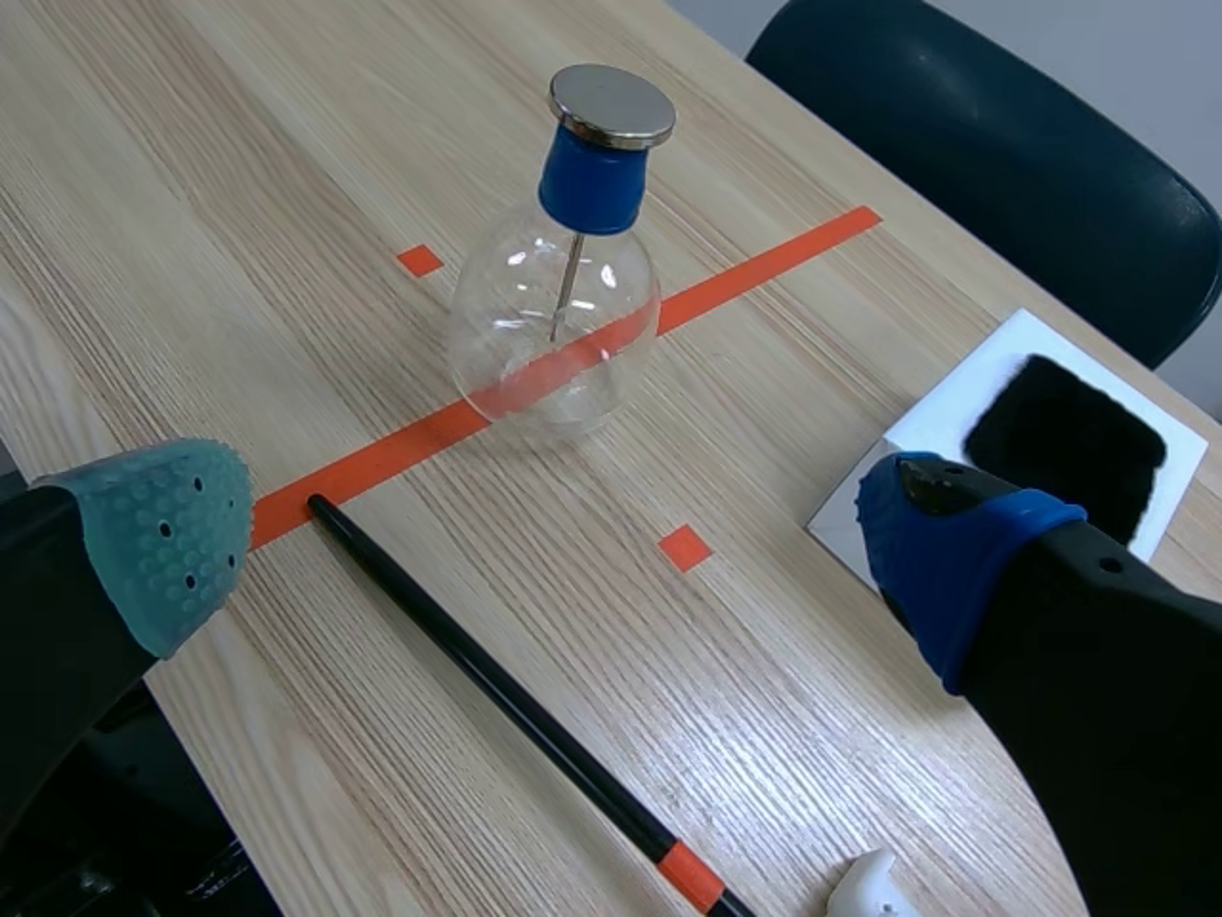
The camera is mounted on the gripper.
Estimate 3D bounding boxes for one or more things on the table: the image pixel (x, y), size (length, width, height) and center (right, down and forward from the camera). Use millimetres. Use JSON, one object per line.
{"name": "clear glass flask", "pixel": [554, 310], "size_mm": [71, 71, 154], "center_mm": [-21, -70, 316]}

